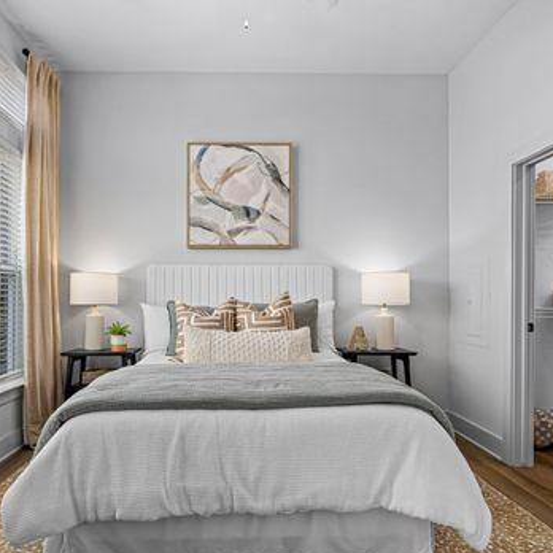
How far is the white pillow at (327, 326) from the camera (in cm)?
368.0
